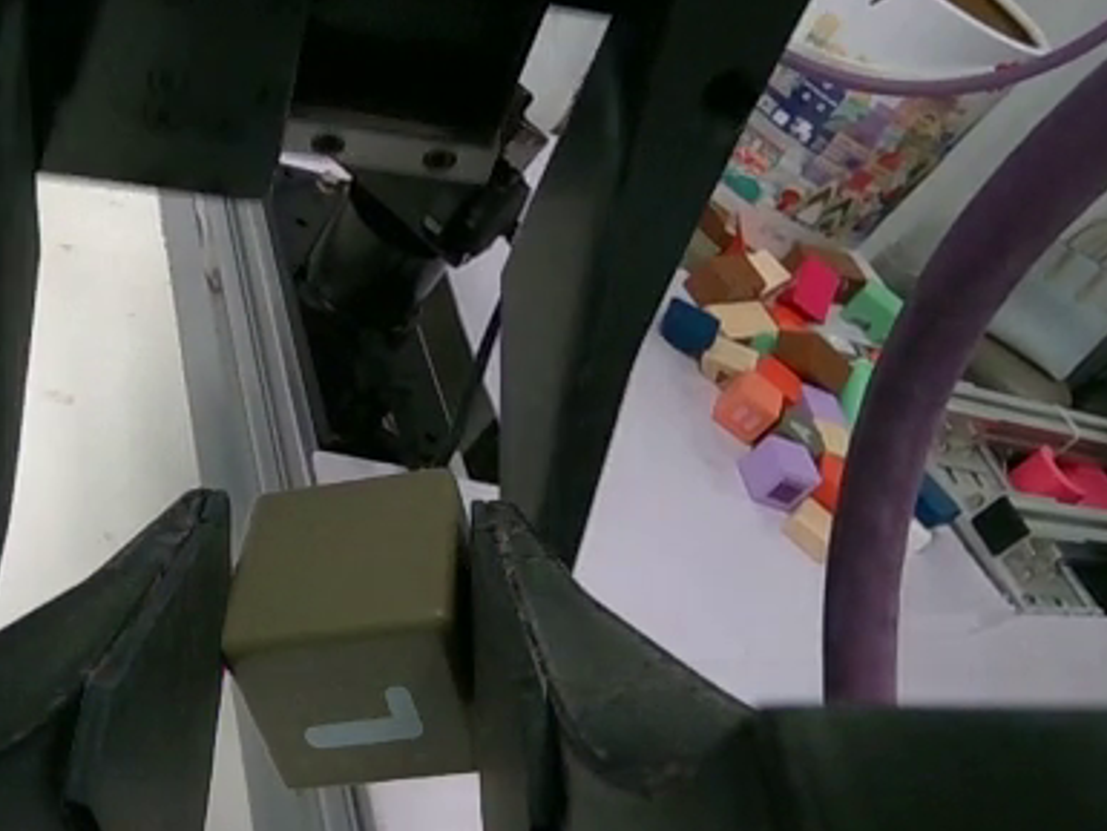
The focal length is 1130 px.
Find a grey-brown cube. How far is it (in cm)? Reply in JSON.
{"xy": [349, 631], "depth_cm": 13.5}
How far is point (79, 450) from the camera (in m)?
0.441
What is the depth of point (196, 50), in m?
0.172
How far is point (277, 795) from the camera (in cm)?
38.6
